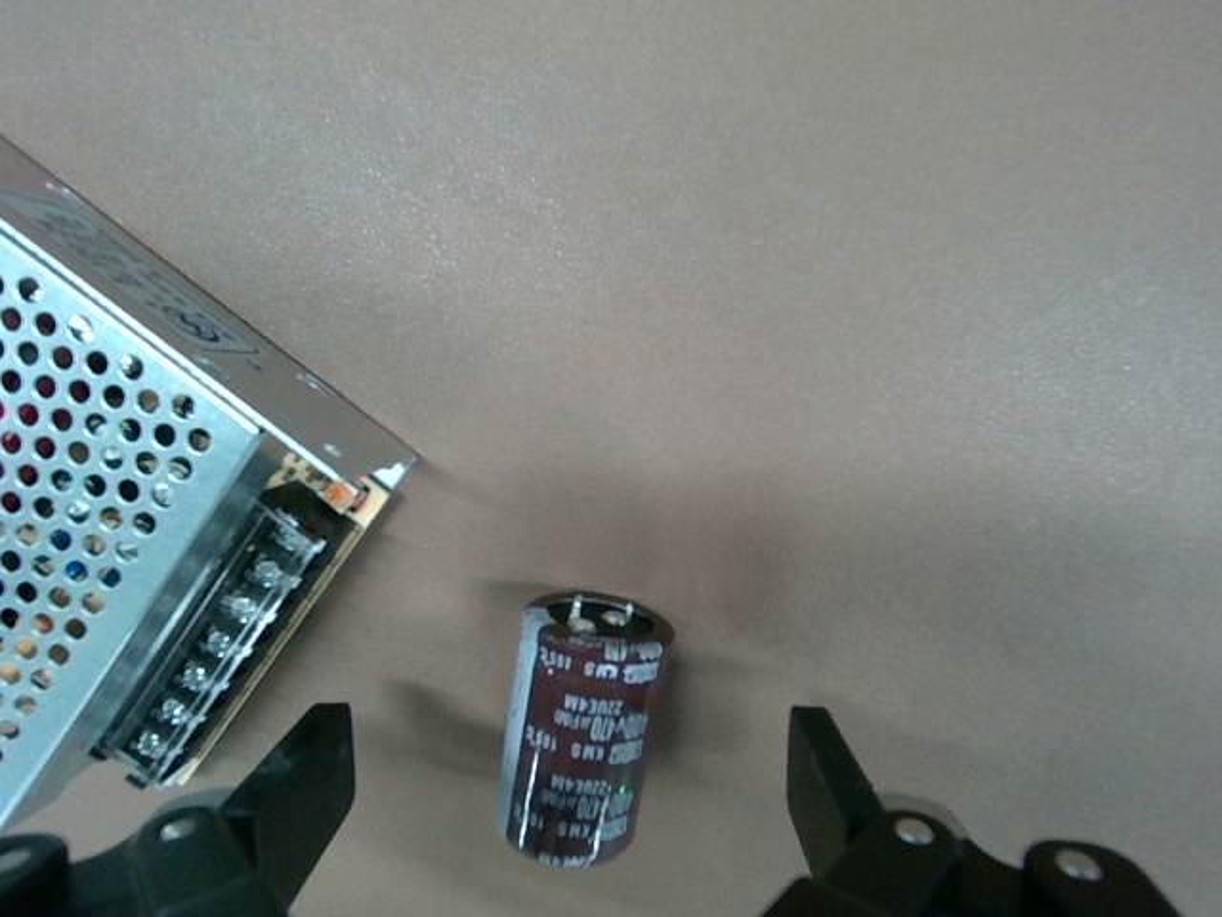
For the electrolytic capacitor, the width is 0.028 meters.
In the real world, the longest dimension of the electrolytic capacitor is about 0.053 meters.
